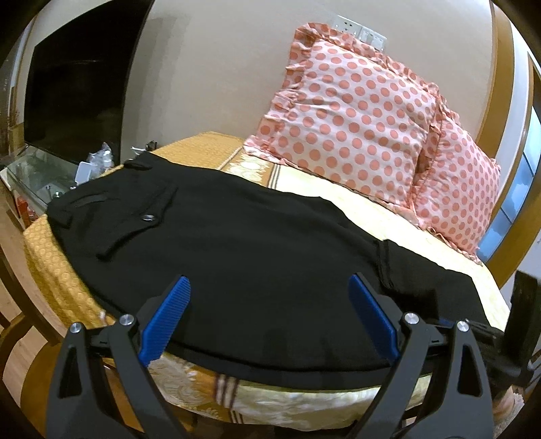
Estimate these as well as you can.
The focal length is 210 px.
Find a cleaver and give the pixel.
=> This photo doesn't show any cleaver.
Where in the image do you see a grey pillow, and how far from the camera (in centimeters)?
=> I can't see the grey pillow here.
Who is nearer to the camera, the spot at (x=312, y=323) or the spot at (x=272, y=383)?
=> Going with the spot at (x=272, y=383).
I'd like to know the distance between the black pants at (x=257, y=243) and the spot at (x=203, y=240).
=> Best guess: 5.2 centimeters.
